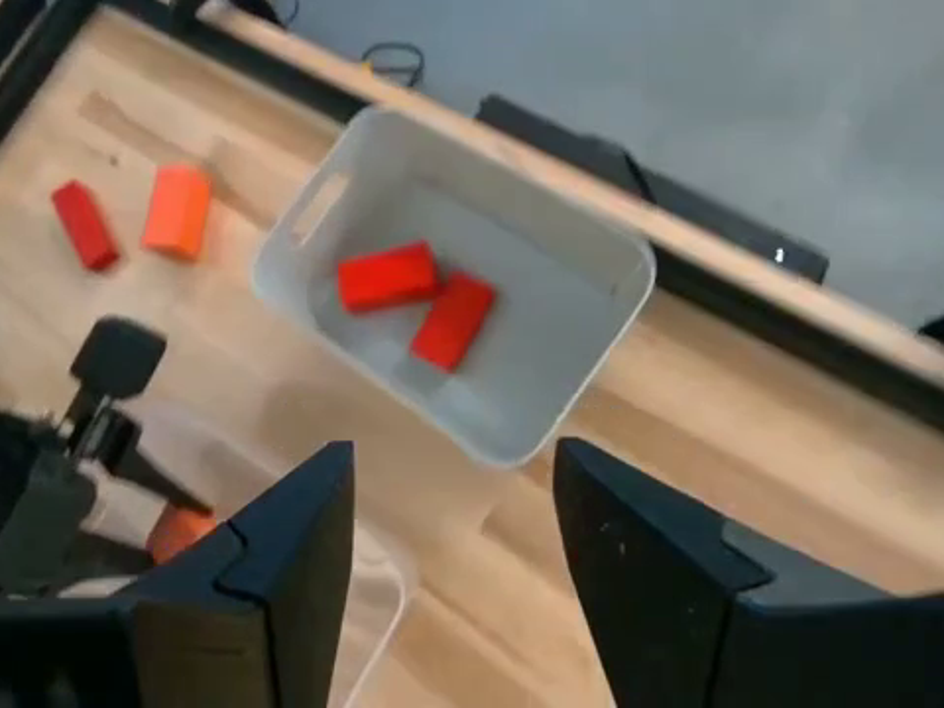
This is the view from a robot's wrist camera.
Question: Pretend the robot grabs the red block @ (465,301) and brings it to the orange block @ (181,183). Does the gripper carry it left or right in the frame?
a: right b: left
Answer: b

Question: Would the fingertips end up short of the orange block @ (181,183) if the gripper moved forward exactly 20 cm?
a: No b: Yes
Answer: b

Question: Given the red block @ (465,301), is the orange block @ (181,183) down or up from it in the picture?
a: up b: down
Answer: a

